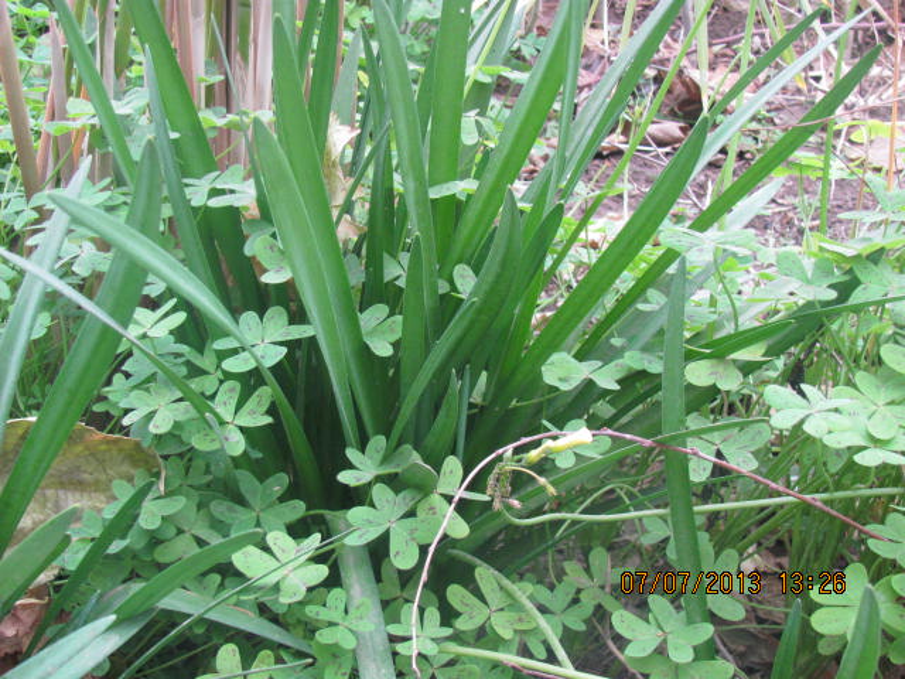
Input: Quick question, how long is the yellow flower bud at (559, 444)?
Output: ~1.2 in
